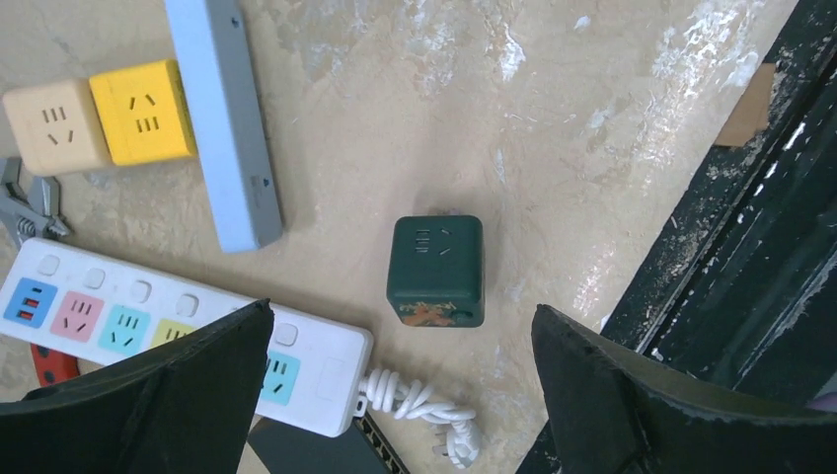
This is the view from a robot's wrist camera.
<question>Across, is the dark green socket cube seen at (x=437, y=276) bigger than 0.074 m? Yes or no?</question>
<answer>no</answer>
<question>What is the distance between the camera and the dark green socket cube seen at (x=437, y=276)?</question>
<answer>roughly 248 mm</answer>
